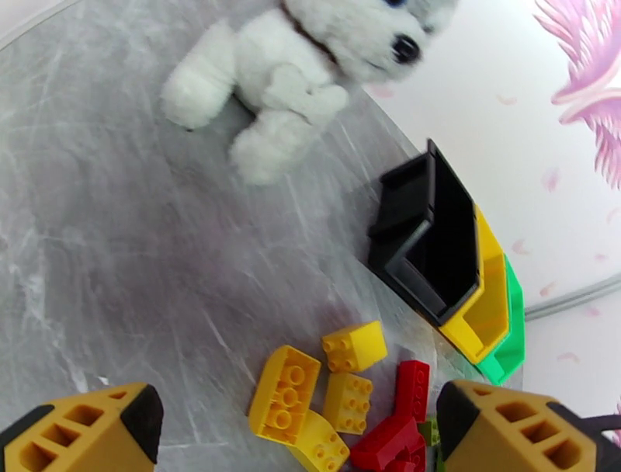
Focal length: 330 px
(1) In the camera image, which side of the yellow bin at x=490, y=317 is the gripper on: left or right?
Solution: left
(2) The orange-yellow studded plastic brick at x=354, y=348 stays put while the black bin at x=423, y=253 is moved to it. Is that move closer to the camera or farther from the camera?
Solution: closer
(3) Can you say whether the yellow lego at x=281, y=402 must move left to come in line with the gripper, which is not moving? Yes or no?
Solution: no
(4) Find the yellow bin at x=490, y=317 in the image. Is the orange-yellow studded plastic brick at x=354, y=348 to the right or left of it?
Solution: left
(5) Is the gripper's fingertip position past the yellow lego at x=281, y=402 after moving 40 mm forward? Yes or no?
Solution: no
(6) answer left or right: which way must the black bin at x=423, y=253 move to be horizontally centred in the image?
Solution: left
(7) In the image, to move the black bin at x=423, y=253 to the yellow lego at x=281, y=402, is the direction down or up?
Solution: down
